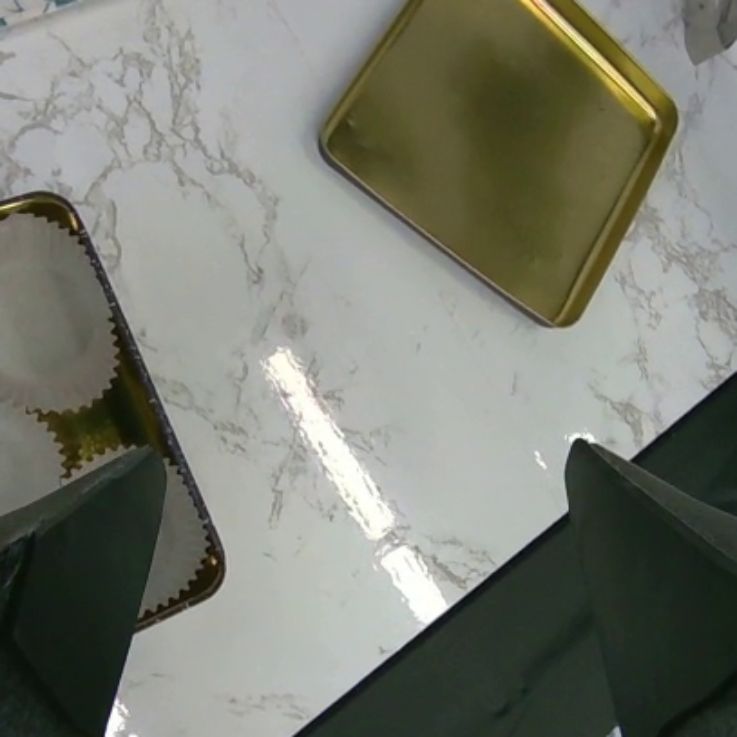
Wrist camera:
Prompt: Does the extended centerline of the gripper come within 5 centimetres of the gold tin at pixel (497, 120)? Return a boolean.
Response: False

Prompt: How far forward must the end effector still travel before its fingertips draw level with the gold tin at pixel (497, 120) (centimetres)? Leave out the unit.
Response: 28.2

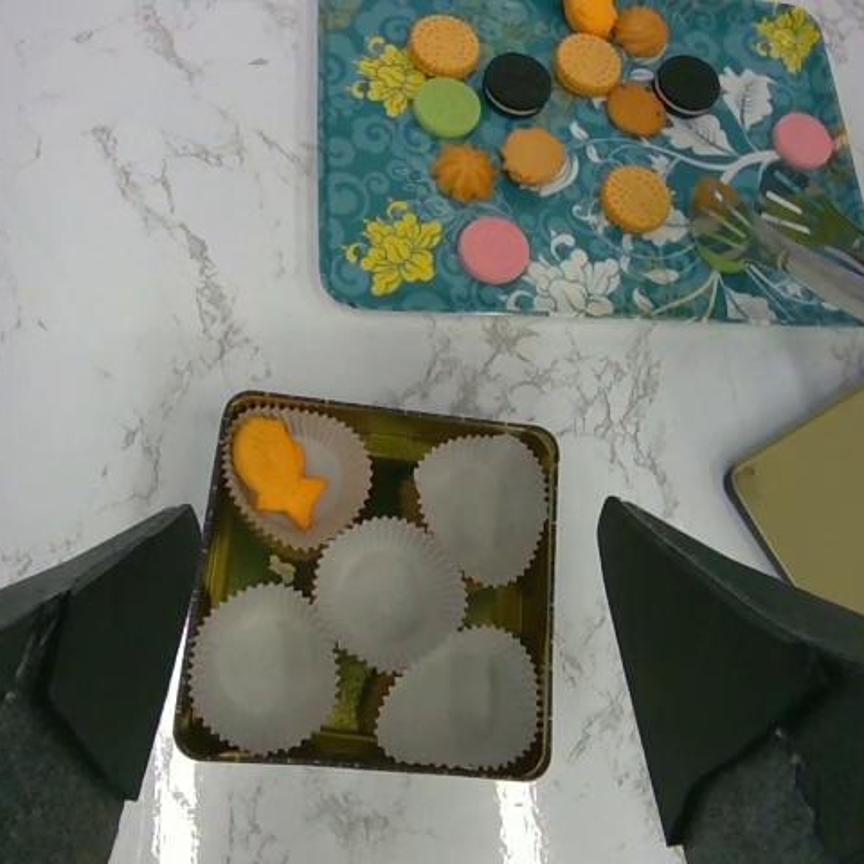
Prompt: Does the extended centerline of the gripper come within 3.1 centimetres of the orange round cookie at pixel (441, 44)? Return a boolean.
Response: False

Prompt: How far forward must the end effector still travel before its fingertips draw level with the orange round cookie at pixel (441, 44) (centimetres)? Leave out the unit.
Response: 41.7

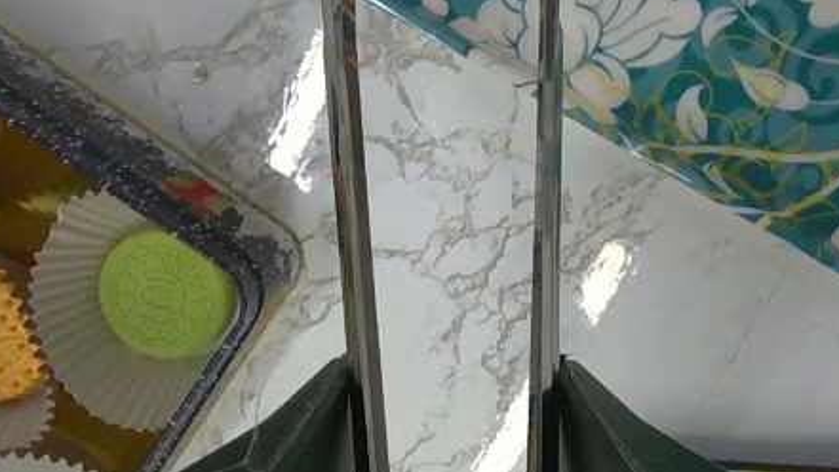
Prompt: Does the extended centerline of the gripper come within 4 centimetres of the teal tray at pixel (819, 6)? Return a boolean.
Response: False

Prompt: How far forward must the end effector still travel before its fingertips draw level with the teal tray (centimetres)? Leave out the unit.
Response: 12.2

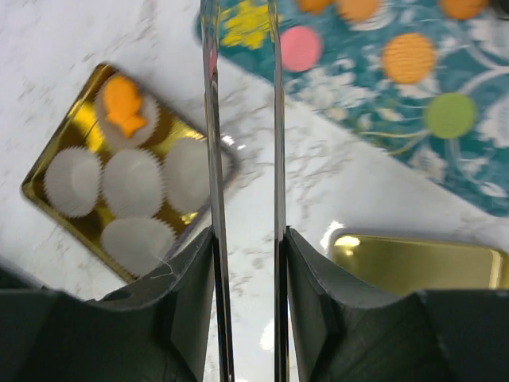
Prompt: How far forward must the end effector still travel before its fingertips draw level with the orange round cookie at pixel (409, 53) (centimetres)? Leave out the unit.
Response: 21.2

